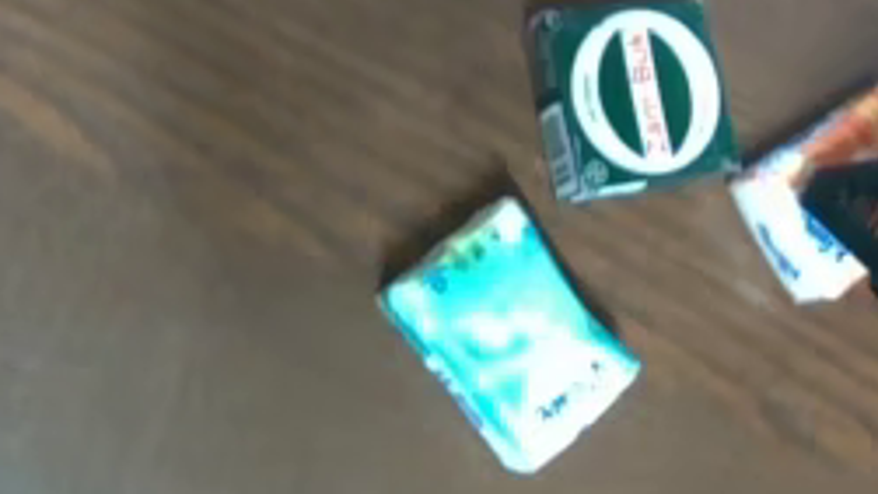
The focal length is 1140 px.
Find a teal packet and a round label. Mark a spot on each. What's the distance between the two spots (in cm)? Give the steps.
Teal packet: pixel (522, 355), depth ≈ 36.2 cm
Round label: pixel (645, 78), depth ≈ 39.2 cm
Offset in the image plane ≈ 10.4 cm
Depth offset = 39.2 − 36.2 = 3.0 cm
Distance = √(offset in the image plane² + depth offset²) = √(10.4² + 3.0²) = 10.8 cm
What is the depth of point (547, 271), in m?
0.366
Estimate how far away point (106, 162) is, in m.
0.357
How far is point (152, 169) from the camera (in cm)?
36.1
